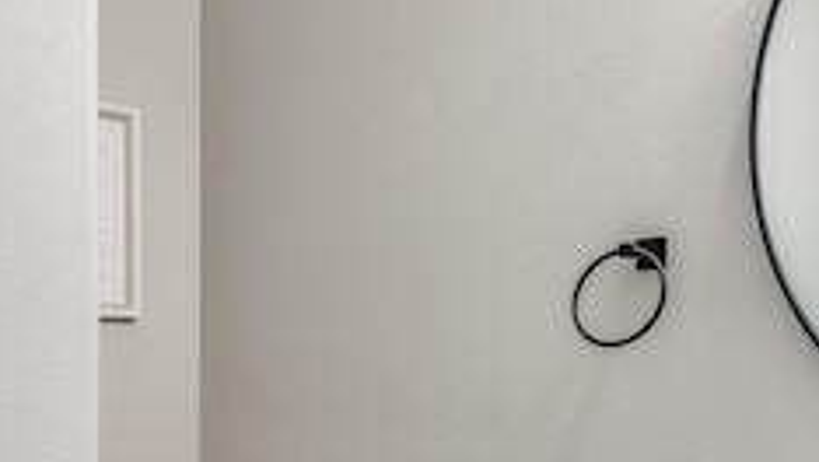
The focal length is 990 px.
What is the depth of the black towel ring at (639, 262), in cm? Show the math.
Edges: (619, 242), (619, 350)
True span ≈ 16.6 cm
Span in pixels = 350 - 242 = 108 px
Distance from the camera = focal length * true span / span in pixels = 990 * 16.6 / 108 = 152.2 cm
